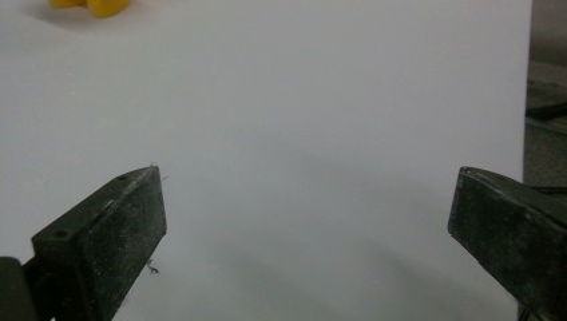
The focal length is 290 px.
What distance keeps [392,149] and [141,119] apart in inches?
5.86

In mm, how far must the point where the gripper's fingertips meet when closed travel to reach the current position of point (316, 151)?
45

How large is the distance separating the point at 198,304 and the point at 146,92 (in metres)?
0.147

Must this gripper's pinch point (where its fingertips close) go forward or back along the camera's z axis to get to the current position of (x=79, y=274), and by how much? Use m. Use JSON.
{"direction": "back", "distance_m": 0.055}

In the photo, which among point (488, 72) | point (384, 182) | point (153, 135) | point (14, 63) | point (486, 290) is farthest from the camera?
point (14, 63)

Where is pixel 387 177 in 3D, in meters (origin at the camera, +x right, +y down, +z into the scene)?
(0.051, 0.008, 0.142)

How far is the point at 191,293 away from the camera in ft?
0.365

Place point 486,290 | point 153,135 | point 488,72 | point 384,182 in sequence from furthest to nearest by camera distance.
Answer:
1. point 488,72
2. point 153,135
3. point 384,182
4. point 486,290

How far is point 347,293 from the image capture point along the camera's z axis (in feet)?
0.355

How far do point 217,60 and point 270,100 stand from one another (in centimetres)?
6.6

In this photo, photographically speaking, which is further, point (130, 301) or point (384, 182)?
point (384, 182)

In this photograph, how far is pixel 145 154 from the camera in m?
0.159

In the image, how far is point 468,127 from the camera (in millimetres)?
161

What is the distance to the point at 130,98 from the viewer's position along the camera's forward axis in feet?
0.636

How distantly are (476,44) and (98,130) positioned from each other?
0.270 meters

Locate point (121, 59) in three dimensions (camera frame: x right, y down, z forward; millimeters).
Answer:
(-127, -80, 228)

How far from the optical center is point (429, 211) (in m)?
0.128

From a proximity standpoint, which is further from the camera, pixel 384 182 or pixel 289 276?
pixel 384 182

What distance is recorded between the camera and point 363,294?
0.353ft

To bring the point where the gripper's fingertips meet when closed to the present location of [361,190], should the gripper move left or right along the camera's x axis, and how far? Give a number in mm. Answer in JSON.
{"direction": "right", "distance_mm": 29}

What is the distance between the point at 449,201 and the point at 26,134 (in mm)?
240

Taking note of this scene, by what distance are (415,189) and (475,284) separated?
45 mm

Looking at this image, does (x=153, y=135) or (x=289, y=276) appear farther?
(x=153, y=135)

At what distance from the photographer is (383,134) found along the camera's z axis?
161 millimetres

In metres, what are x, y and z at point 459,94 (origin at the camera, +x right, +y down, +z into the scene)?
(0.110, -0.042, 0.180)

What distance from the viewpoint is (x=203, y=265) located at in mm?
118

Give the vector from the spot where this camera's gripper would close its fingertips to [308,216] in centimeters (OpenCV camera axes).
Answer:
(0.3, 1.6, 1.8)
